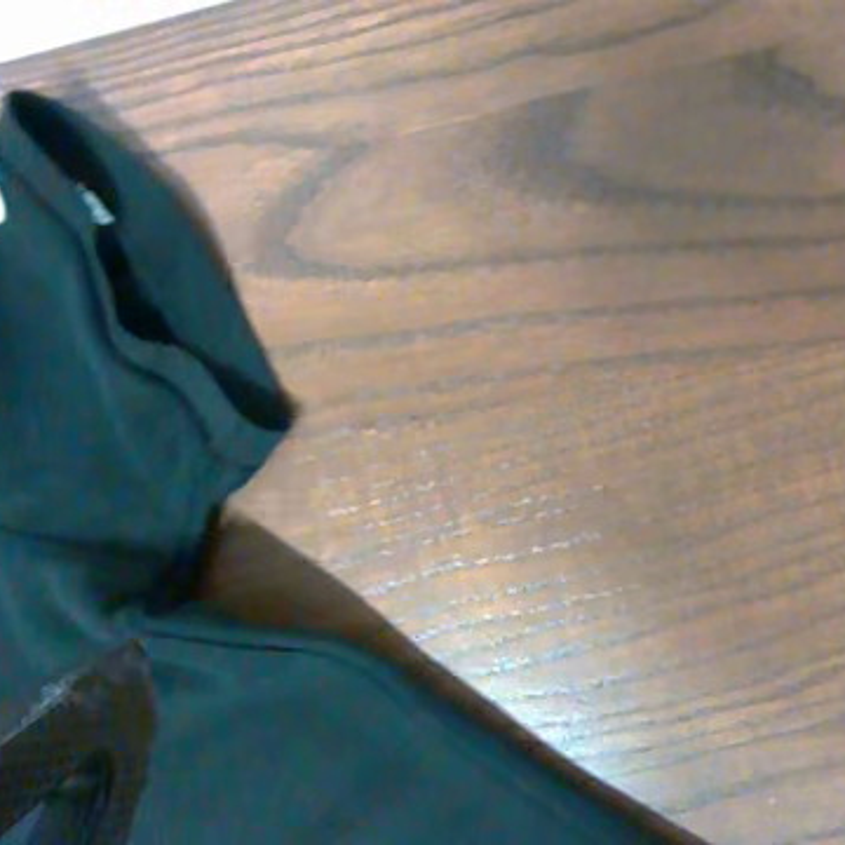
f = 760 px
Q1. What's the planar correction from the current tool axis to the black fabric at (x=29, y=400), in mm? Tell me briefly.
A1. You'd move 173 mm left and 32 mm down.

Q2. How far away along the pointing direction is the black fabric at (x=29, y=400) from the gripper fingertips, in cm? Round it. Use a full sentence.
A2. Measured along the approach axis, the fingertips are short of the black fabric at (x=29, y=400) by 17 cm.

